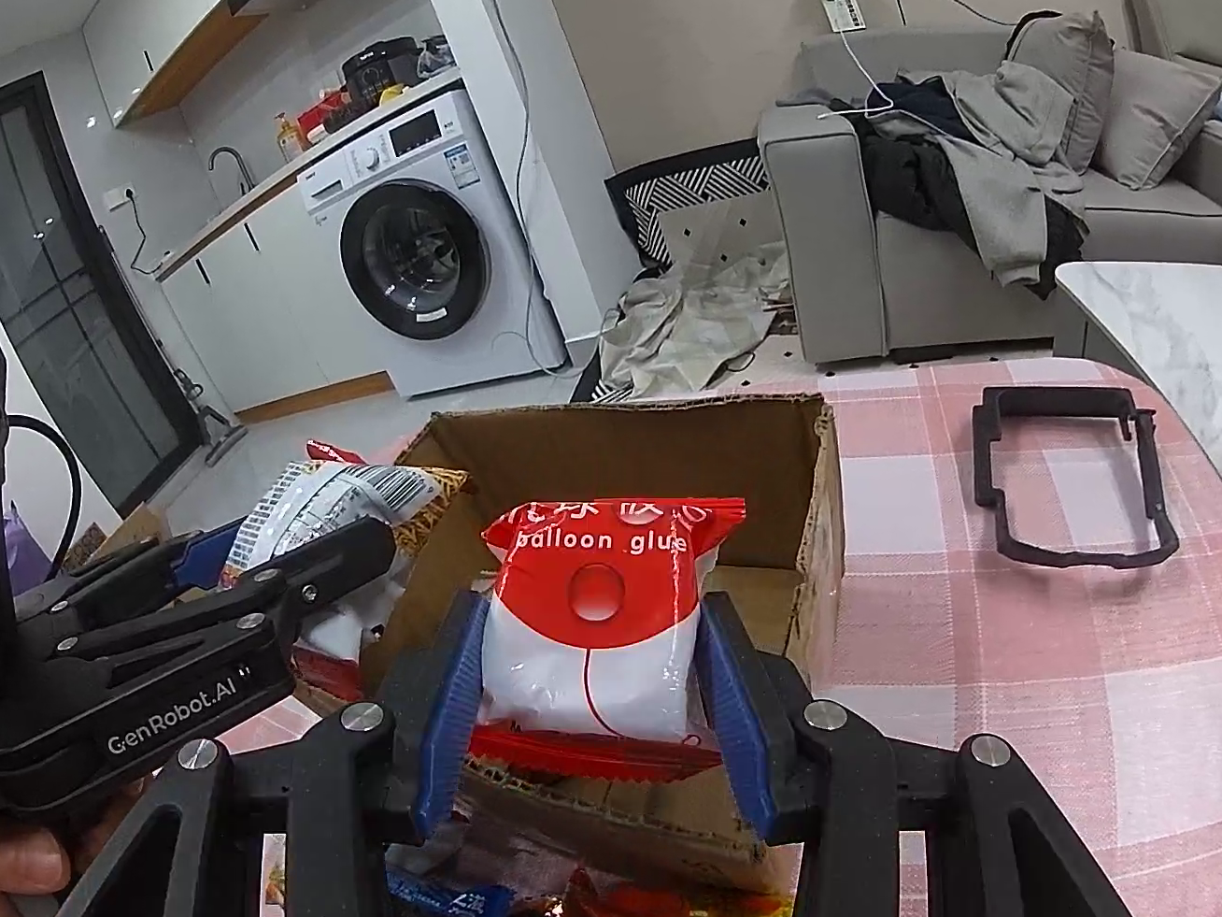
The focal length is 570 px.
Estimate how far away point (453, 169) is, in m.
1.399
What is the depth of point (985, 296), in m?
1.024
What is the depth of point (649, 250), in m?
1.965
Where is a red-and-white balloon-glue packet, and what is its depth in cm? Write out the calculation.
Position in the image: (592, 620)
Edge pixels: (488, 616), (698, 620)
Span in pixels = √((698 - 488)² + (620 - 616)²) = 210 px
Physical span ≈ 4.1 cm
Depth = focal length × physical span / span in pixels = 570 × 4.1 / 210 = 11.1 cm
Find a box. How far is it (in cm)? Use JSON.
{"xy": [769, 451], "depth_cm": 23.3}
